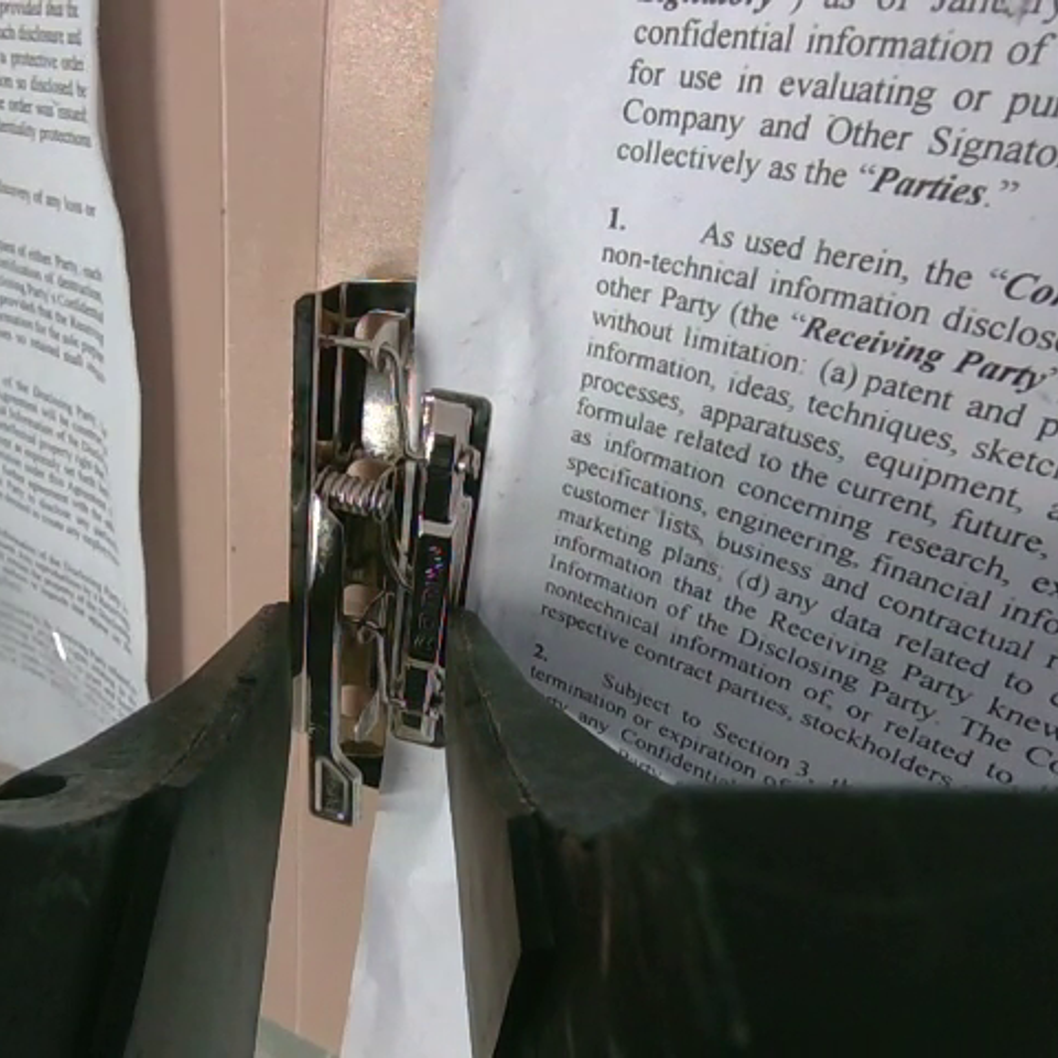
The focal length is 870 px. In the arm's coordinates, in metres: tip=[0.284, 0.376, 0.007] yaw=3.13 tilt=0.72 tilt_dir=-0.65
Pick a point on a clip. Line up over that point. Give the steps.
Clip: at (382, 483)
Spot straight below the gripper: (372, 632)
Error right in the picture ≈ 0.009 m
Error up in the picture ≈ 0.033 m
Picture right, in the arm's axes = (cos(yaw), sin(yaw)) = (cos(3.13), sin(3.13)) = (-1.000, 0.012)
Picture up, in the arm's axes = (-sin(yaw), cos(yaw)) = (-0.012, -1.000)
Move = error right · picture right + error up · picture up = 0.009 · (-1.000, 0.012) + 0.033 · (-0.012, -1.000) = (-0.009, -0.033) m
Goal = tip + move = (0.284, 0.376) + (-0.009, -0.033) = (0.275, 0.343) m
Distance to move = √((-0.009)² + (-0.033)²) = 0.034 m
Lined up before the move (within 0.02 m)? 0.034 ≥ 0.02, so no
